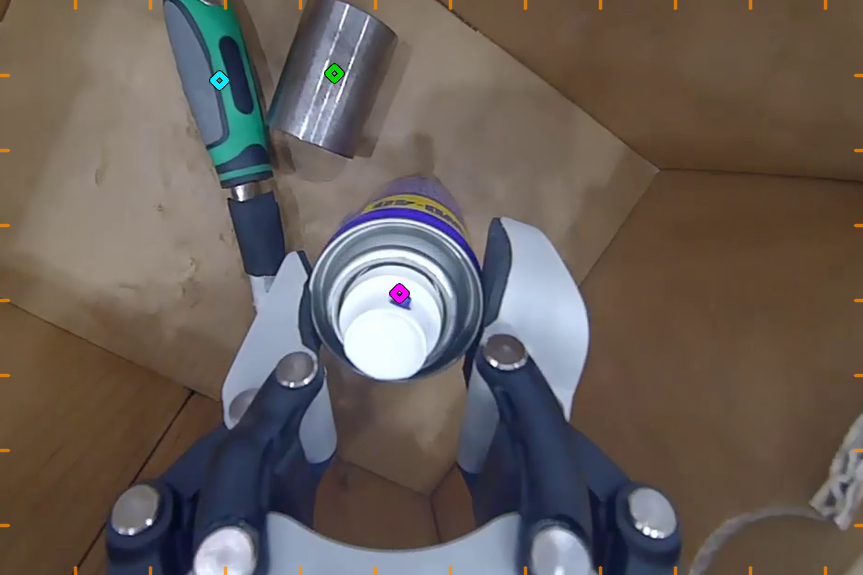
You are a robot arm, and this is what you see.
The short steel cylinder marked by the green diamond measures 1.6 inches across.
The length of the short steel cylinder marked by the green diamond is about 2.3 inches.
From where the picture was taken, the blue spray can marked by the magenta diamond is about 3.8 inches away.
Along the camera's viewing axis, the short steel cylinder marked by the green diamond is 7.1 inches out.
